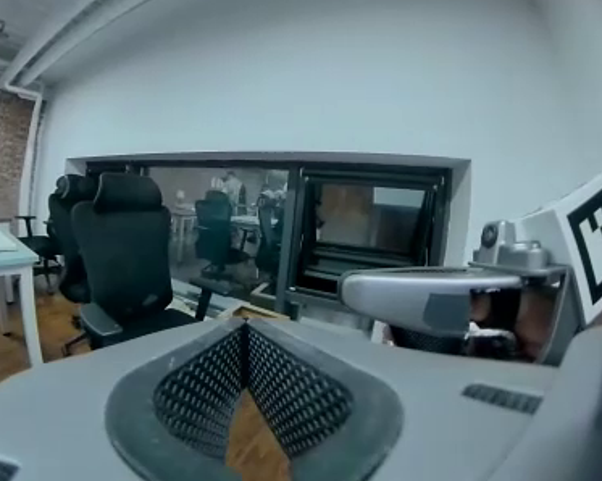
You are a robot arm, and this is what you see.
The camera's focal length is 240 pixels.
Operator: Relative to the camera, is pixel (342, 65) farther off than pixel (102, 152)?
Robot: no
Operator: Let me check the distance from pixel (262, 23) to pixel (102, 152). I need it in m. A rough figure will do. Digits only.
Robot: 1.8
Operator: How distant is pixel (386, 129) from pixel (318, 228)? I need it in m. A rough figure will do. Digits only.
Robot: 0.8
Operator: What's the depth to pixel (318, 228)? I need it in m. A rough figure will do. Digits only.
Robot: 1.7
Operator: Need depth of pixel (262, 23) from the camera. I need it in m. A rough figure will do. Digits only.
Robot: 1.2
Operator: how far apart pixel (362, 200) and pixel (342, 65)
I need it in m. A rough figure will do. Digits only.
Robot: 0.8
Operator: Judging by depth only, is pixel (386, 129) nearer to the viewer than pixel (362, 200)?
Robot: yes
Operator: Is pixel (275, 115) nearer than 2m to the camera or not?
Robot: yes
